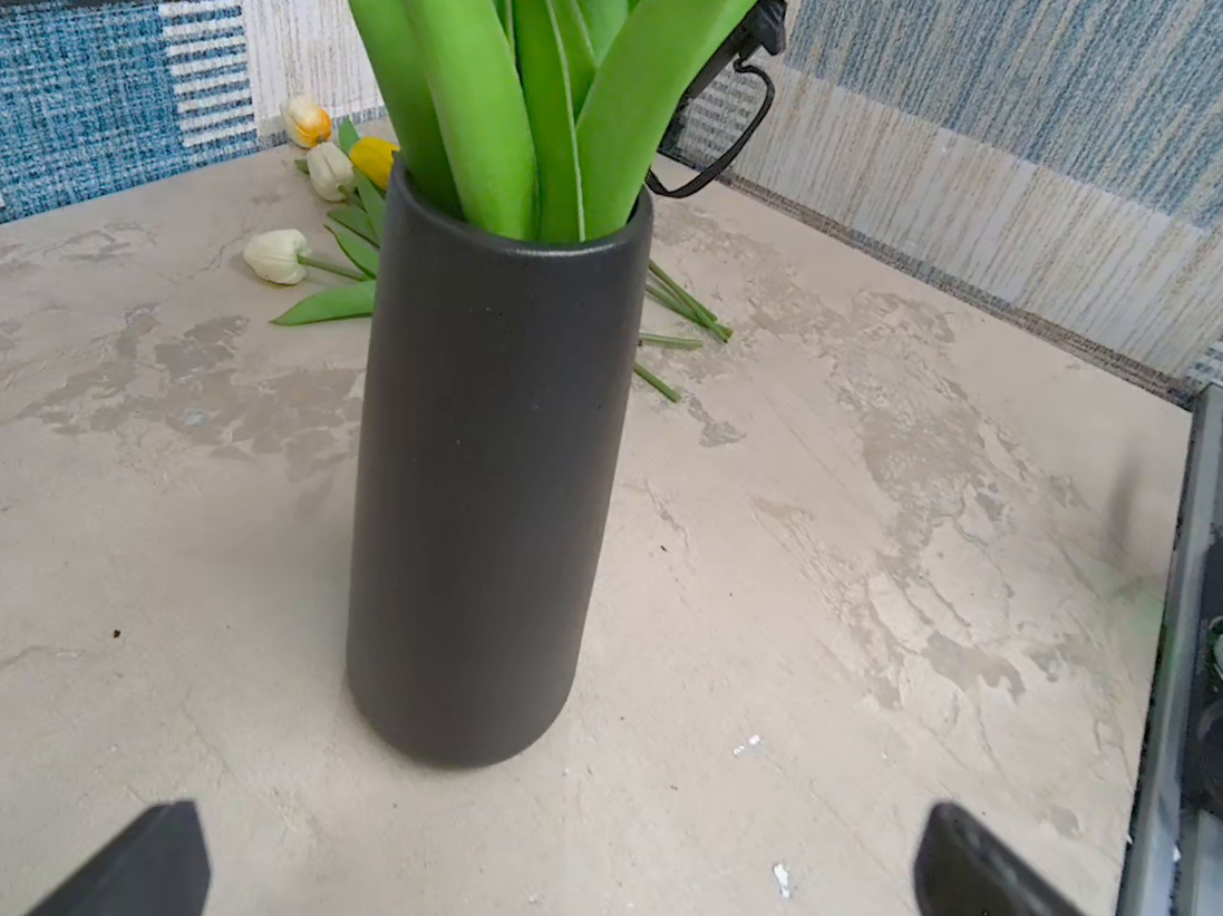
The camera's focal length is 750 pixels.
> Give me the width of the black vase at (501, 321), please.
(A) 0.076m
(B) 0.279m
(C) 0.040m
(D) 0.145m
A
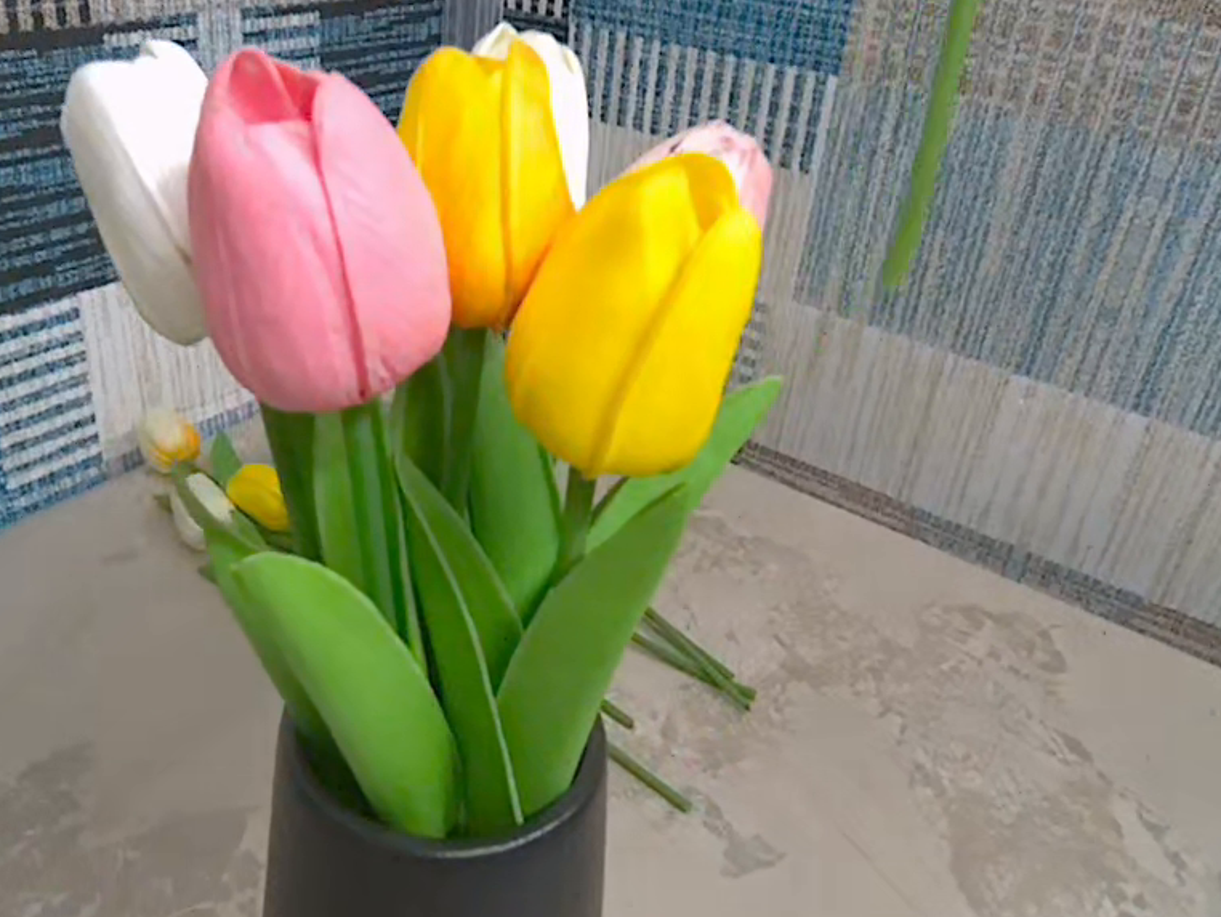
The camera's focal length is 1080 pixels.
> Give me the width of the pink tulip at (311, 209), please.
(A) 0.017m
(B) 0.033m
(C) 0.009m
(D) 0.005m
B
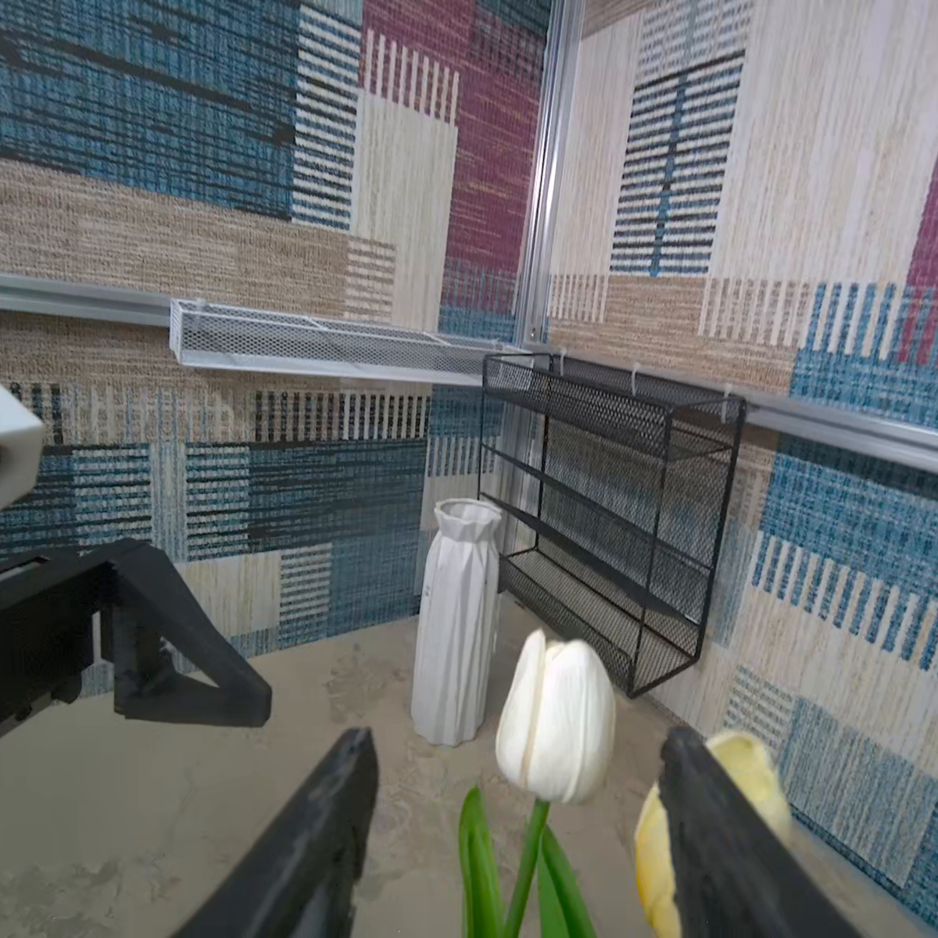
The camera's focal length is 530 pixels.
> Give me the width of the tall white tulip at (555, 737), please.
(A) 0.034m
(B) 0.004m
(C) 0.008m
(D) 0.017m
A
